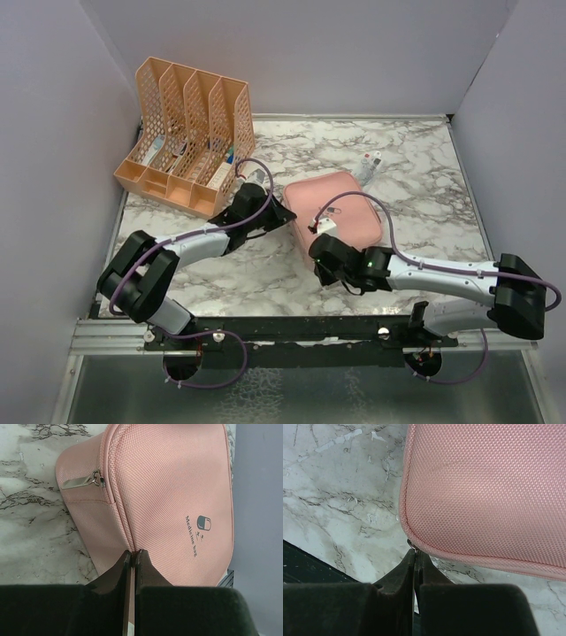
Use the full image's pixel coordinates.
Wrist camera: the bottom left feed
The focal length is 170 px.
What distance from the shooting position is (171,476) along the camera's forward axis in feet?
0.51

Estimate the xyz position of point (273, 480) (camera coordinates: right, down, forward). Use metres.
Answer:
(0.418, -0.166, 0.550)

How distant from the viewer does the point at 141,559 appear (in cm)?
11.8

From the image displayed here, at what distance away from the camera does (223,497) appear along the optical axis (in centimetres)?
24.3

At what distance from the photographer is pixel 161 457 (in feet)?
0.47

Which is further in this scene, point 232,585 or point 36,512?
point 232,585

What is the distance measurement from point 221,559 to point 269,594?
531 millimetres

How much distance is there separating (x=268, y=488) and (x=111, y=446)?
62.8cm

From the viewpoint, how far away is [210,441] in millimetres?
198

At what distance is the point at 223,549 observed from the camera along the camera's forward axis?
0.858ft

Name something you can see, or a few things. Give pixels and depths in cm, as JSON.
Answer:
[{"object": "lid", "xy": [177, 490], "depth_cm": 16.3}]

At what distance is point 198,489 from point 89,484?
0.12m

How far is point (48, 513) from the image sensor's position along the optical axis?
172 millimetres

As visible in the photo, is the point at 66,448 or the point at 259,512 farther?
the point at 259,512

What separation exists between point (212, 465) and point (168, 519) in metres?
0.10

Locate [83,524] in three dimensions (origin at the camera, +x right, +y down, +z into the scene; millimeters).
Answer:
(-60, -7, 174)

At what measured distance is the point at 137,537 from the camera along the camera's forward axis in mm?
135

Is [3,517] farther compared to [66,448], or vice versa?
[66,448]
